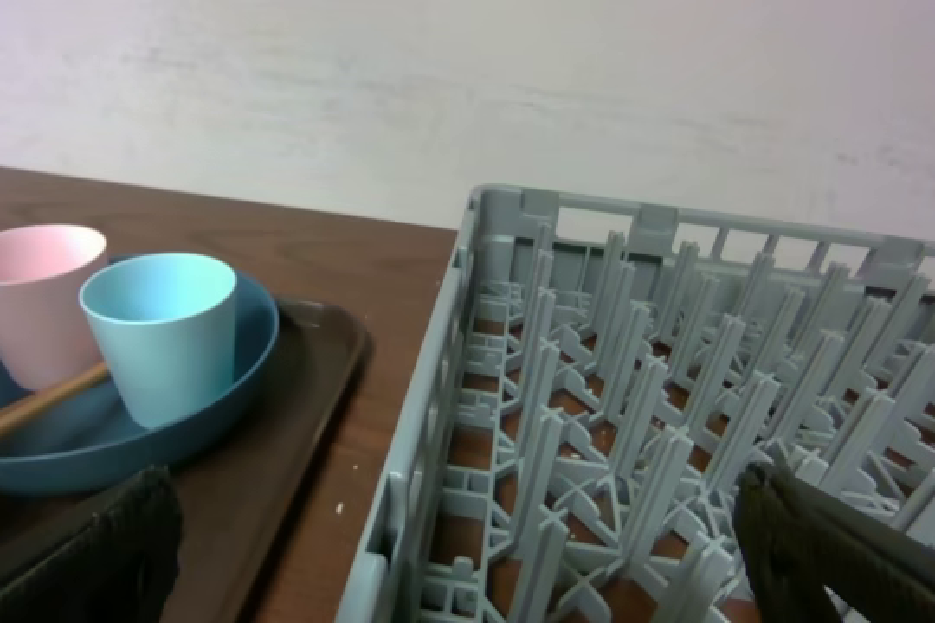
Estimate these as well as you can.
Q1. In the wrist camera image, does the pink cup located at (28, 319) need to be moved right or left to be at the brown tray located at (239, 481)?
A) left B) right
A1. B

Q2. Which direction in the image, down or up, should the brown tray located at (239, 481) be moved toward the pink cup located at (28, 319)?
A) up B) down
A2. A

